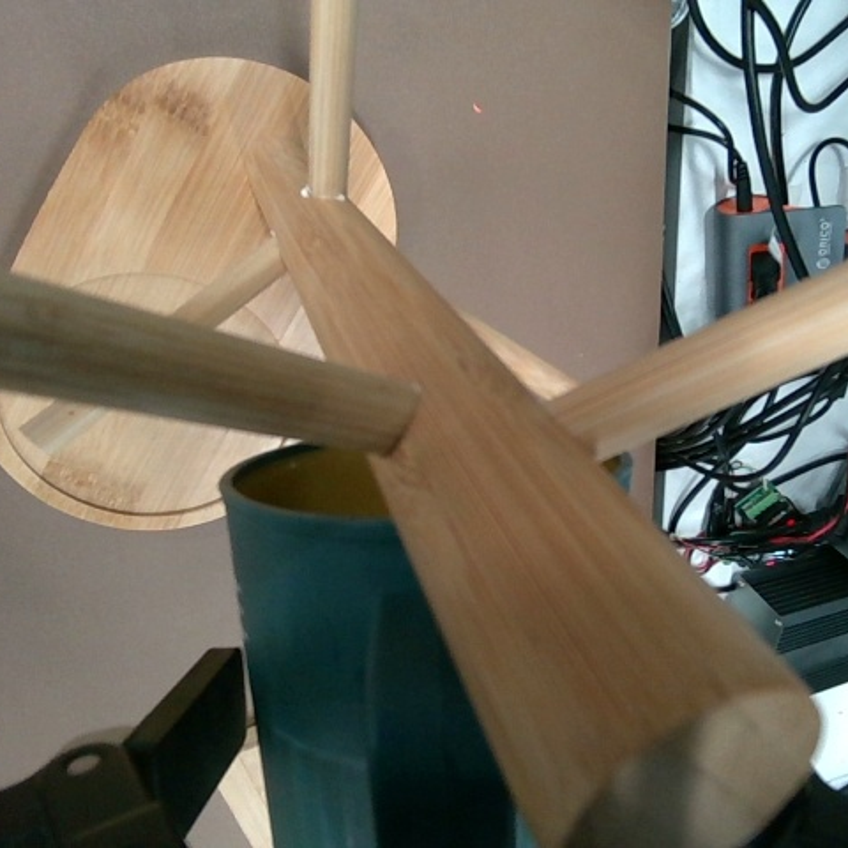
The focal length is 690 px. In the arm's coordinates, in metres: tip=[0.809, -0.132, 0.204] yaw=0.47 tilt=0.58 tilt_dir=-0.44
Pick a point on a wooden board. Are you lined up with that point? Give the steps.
Wooden board: at (149, 207)
Spot straight below the gripper: (307, 359)
Offset right in the picture ≈ -0.052 m
Offset up in the picture ≈ 0.079 m
Picture right, in the arm's axes = (cos(yaw), sin(yaw)) = (cos(0.47), sin(0.47)) = (0.892, 0.453)
Picture up, in the arm's axes = (-sin(yaw), cos(yaw)) = (-0.453, 0.892)
Move = offset right × picture right + offset up × picture up = -0.052 × (0.892, 0.453) + 0.079 × (-0.453, 0.892) = (-0.082, 0.047) m
Goal = tip + move = (0.809, -0.132) + (-0.082, 0.047) = (0.727, -0.085) m
Distance to move = √((-0.082)² + 0.047²) = 0.095 m
Lined up (within 0.02 m)? 0.095 ≥ 0.02, so no
